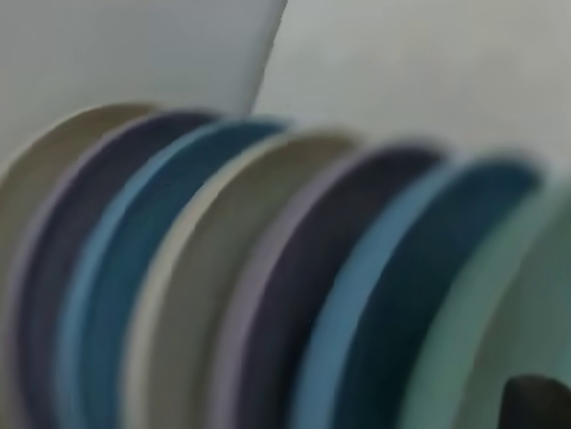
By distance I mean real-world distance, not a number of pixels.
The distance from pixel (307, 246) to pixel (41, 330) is 11 centimeters.
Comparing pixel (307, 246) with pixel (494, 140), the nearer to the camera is pixel (307, 246).
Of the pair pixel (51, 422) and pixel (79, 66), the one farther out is pixel (79, 66).
